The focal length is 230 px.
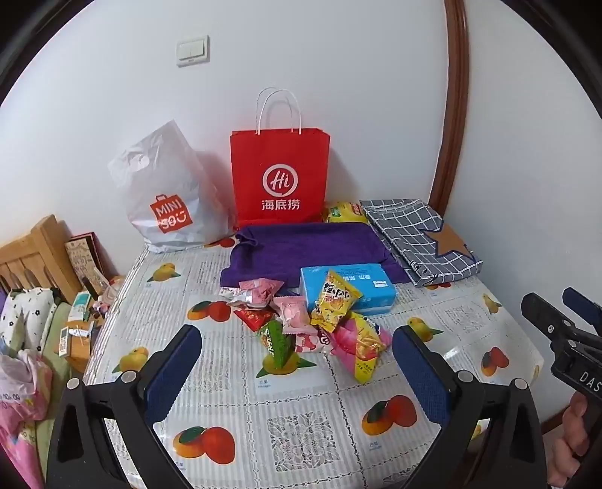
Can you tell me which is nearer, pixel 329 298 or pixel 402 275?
pixel 329 298

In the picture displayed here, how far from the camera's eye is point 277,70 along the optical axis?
0.441 metres

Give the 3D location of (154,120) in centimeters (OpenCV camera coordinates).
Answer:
(-38.7, -38.4, 45.1)

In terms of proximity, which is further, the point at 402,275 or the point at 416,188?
the point at 416,188

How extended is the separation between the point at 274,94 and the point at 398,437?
740mm

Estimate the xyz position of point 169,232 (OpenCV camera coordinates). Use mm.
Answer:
(-315, -71, 509)

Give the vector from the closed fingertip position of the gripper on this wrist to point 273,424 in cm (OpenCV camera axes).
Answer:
(-3.0, 17.1, 10.6)

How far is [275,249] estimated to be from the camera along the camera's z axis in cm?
55.7

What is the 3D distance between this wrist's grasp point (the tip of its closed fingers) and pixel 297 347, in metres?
0.213

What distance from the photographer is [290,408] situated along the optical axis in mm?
257

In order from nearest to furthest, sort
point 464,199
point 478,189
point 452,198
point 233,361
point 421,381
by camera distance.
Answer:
point 421,381 → point 233,361 → point 478,189 → point 464,199 → point 452,198

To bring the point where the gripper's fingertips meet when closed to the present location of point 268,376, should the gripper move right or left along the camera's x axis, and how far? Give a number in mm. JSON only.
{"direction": "left", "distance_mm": 40}

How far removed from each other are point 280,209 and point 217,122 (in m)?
0.297

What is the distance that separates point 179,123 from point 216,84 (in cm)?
14.3

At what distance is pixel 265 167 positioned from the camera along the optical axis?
1.674ft

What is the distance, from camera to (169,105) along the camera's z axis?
43.8 cm

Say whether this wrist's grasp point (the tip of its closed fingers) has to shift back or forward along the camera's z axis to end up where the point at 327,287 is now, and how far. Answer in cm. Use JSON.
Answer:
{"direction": "forward", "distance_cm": 18.9}

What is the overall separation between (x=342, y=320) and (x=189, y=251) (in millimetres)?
422

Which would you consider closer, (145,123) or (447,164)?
(145,123)

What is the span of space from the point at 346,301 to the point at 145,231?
19.89 inches

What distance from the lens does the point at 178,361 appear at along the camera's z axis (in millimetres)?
80

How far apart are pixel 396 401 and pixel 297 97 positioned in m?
0.687

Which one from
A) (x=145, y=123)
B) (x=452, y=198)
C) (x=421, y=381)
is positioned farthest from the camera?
(x=452, y=198)

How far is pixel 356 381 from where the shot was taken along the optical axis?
288 millimetres

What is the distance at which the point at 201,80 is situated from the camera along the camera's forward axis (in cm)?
41.9

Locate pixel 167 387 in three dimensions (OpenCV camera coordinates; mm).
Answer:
(-49, 48, 68)

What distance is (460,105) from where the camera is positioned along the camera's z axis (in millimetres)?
486
